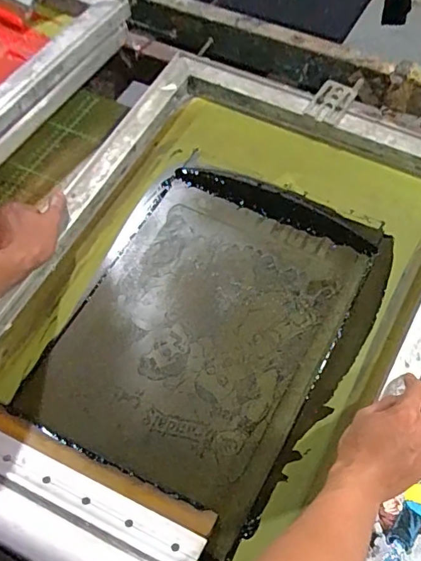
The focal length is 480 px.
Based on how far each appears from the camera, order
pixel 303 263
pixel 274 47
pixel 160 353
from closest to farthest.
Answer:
1. pixel 160 353
2. pixel 303 263
3. pixel 274 47

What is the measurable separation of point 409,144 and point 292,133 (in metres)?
0.168

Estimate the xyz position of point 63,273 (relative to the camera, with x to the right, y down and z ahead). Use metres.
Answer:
(-0.193, -0.001, 0.642)

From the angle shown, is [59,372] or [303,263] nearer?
[59,372]

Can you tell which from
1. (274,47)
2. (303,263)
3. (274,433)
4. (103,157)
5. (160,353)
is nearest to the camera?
(274,433)

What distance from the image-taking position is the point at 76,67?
77.7 cm

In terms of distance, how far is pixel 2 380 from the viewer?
0.562 m

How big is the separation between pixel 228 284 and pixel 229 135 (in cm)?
26.1

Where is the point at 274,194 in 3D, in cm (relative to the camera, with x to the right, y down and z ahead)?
(9.0, -11.1, 70.9)

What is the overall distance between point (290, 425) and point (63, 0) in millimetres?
741

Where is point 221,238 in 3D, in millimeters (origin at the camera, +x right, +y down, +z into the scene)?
(15, -48, 666)

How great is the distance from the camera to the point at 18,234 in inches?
23.28

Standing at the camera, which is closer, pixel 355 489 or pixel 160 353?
pixel 355 489

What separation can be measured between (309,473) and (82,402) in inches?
10.81

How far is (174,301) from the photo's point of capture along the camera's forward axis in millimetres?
615

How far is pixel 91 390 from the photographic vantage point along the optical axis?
553 millimetres

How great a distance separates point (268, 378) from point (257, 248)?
185 mm

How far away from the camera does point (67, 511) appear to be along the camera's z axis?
1.443ft

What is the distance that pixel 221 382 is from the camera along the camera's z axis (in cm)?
55.5

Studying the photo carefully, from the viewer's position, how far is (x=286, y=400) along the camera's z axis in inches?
21.33

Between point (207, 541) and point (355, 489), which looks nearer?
point (355, 489)

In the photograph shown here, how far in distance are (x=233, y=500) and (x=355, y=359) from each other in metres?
0.223

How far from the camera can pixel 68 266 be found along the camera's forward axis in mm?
646
